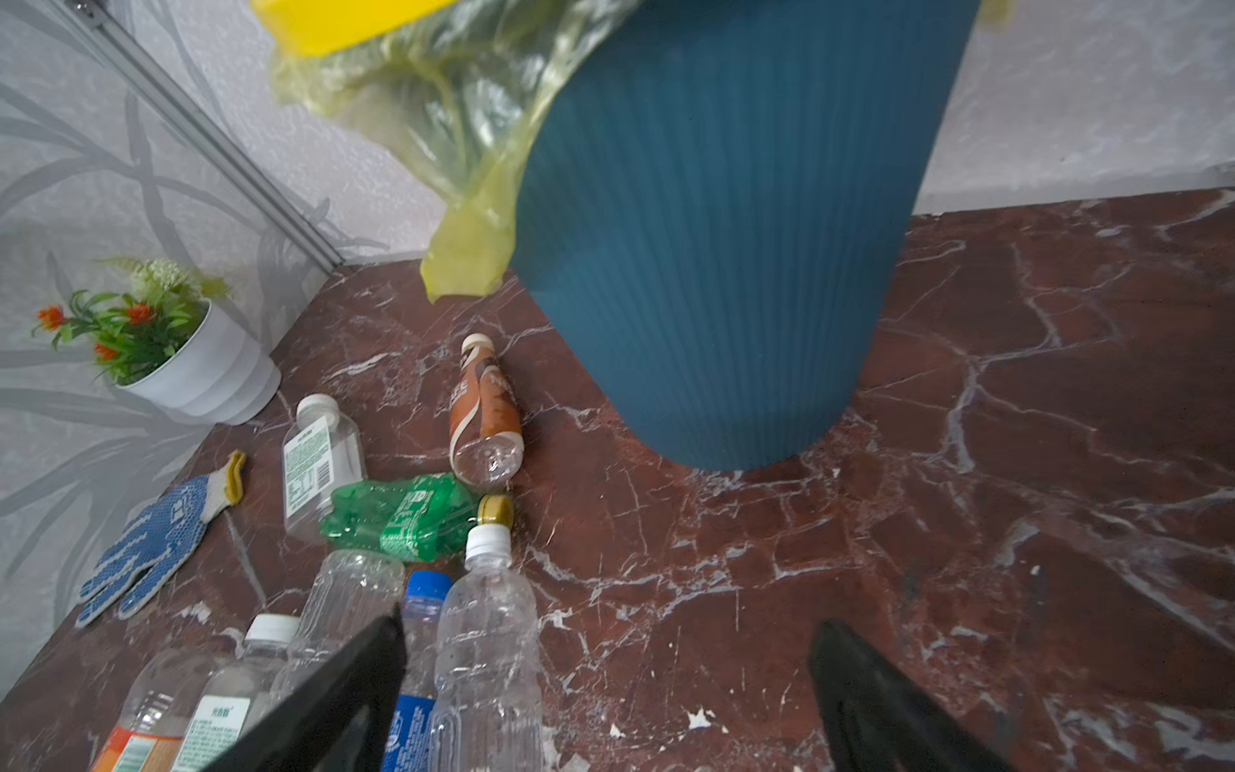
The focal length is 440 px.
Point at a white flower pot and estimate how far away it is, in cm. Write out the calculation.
Location: (216, 381)
Endpoints: (176, 352), (242, 422)
Apparent span = √((242 − 176)² + (422 − 352)²) = 96 px
Actual span ≈ 11.2 cm
Depth = focal length × actual span ÷ apparent span = 440 × 11.2 ÷ 96 = 51.3 cm
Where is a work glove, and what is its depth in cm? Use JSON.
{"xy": [161, 537], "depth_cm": 50.2}
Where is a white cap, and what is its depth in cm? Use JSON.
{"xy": [272, 625], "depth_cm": 34.0}
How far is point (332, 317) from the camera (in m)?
0.657
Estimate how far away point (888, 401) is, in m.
0.303
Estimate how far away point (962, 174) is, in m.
0.386
